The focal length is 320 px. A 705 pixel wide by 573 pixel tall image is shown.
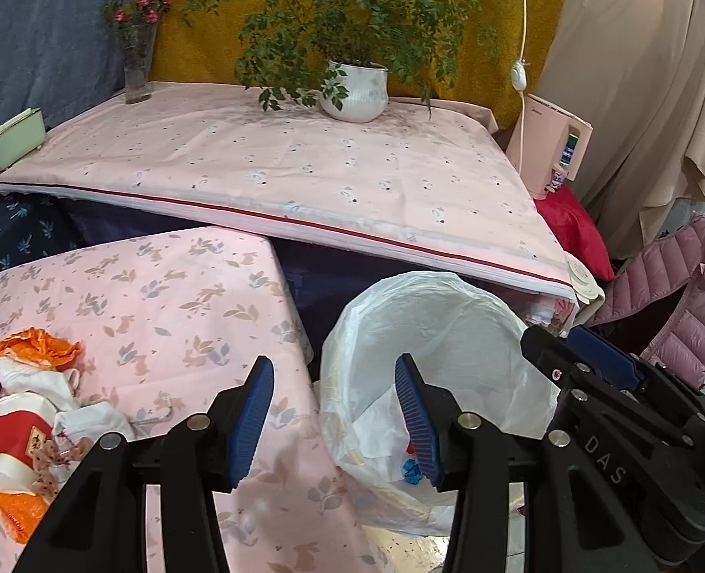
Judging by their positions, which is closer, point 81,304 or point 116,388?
point 116,388

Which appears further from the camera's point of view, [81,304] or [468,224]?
[468,224]

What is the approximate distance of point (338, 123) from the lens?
2.089 feet

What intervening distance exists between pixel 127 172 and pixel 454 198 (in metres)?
0.524

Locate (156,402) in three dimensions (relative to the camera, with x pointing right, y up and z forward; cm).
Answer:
(-16.7, -10.1, 21.9)

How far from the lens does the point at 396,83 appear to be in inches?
30.37

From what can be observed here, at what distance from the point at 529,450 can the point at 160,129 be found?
2.544 feet

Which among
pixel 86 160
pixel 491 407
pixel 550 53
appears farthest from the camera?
pixel 550 53

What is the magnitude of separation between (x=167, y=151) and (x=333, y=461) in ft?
1.796

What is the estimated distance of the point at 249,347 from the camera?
0.894 feet

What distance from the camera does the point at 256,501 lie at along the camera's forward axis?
18.3 cm

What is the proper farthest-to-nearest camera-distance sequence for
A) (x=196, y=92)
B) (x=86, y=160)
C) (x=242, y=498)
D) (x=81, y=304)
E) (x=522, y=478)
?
(x=196, y=92) > (x=86, y=160) > (x=81, y=304) > (x=242, y=498) > (x=522, y=478)

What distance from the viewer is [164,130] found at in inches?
21.11

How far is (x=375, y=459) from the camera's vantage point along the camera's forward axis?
41.0 centimetres

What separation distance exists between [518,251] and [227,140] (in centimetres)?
52.1

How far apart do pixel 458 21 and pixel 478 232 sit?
486 mm

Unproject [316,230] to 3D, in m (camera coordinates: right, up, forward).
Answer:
(-0.043, 0.068, 0.376)

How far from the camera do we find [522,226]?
0.442m

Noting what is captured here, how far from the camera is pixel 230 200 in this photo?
1.215ft

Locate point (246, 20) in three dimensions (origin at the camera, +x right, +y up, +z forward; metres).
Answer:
(-0.195, 0.513, 0.419)

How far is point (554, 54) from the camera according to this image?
530 millimetres

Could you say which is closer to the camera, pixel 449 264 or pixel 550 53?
pixel 449 264

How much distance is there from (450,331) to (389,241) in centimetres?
13.6
